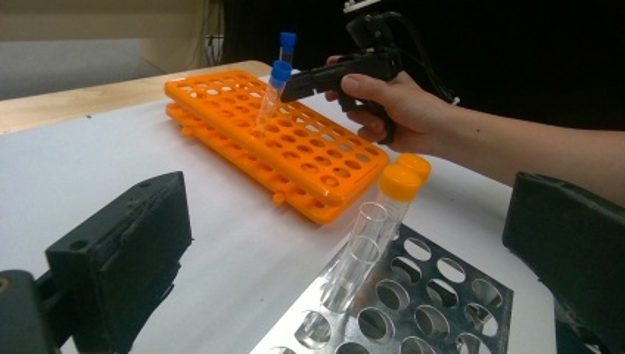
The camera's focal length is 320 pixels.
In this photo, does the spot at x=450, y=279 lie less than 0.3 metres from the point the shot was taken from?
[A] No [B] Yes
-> B
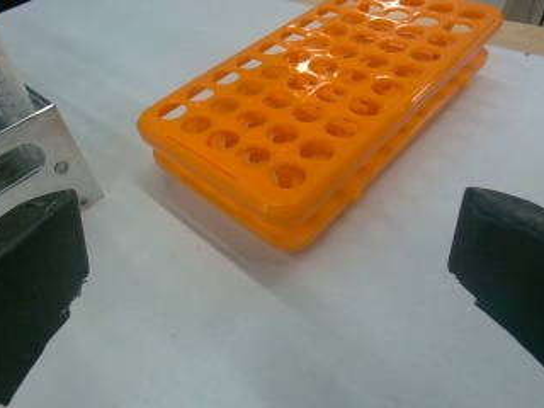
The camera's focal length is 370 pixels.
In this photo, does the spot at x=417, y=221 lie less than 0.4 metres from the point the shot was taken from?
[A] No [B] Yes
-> B
